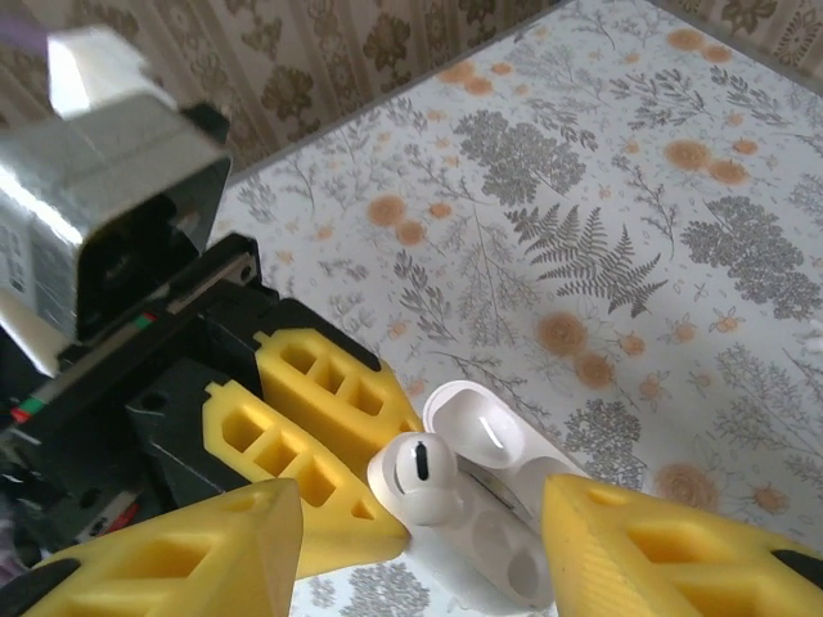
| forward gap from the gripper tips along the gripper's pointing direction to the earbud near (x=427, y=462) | 0.027 meters |
